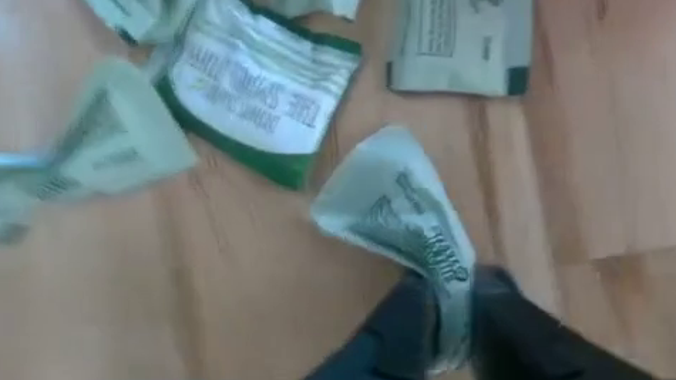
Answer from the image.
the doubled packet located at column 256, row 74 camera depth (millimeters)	103
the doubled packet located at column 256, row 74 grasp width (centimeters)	4
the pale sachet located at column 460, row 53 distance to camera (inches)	4
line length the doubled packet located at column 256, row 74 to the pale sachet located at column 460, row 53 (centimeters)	5
